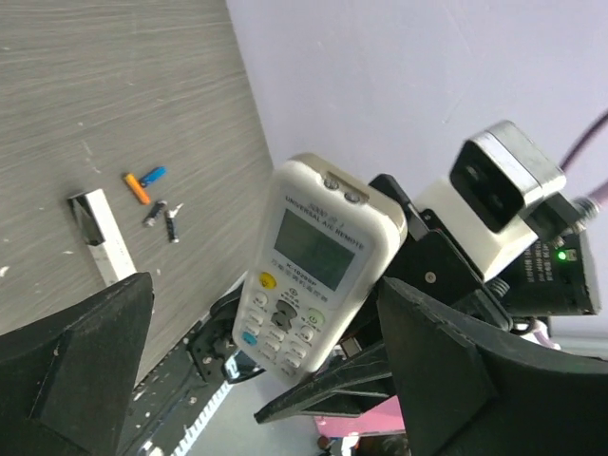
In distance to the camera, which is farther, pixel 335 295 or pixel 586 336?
pixel 586 336

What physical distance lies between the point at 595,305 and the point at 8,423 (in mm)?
286

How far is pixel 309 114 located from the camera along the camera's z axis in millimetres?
746

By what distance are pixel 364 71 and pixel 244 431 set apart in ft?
2.008

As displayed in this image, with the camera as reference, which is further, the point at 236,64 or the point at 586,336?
the point at 586,336

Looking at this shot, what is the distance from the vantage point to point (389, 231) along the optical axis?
0.417 feet

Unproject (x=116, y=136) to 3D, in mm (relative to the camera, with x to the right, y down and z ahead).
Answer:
(-219, -107, 461)

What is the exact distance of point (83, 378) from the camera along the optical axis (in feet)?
0.295

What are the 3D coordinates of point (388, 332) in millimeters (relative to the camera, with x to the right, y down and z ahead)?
(27, 35, 137)

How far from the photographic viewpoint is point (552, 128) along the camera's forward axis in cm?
64.1

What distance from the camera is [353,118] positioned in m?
0.725

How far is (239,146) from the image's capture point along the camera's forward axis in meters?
0.689

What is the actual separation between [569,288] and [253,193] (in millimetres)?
534

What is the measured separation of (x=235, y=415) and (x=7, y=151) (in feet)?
1.566

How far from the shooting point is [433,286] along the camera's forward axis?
0.727ft

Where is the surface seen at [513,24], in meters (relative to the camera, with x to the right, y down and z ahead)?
(0.293, -0.287, 0.598)

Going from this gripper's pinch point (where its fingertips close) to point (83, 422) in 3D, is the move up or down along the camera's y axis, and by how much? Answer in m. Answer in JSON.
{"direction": "down", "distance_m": 0.026}

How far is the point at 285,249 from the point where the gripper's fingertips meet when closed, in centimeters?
1.4

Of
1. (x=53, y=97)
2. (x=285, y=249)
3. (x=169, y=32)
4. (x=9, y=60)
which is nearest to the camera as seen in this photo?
(x=285, y=249)

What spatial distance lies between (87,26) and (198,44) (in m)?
0.197

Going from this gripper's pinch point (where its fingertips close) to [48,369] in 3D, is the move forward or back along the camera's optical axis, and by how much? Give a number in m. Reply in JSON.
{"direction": "back", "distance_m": 0.073}

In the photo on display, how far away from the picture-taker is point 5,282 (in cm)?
34.0

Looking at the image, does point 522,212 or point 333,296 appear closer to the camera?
point 333,296

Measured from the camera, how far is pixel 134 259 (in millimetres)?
470

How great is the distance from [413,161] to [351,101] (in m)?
0.151

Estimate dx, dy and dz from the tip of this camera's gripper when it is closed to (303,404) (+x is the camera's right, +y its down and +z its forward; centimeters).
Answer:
(1.5, 6.5, 4.5)

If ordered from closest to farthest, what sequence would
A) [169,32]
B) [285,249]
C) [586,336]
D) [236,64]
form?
[285,249] → [169,32] → [236,64] → [586,336]
